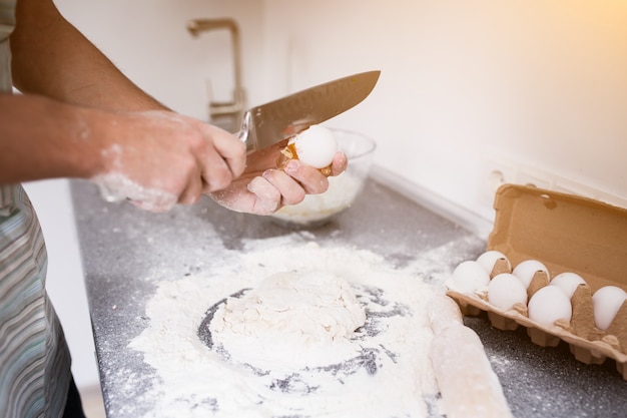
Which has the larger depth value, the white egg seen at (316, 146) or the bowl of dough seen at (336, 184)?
bowl of dough

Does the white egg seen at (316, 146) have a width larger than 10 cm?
No.

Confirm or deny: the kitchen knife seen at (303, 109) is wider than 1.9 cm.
Yes.

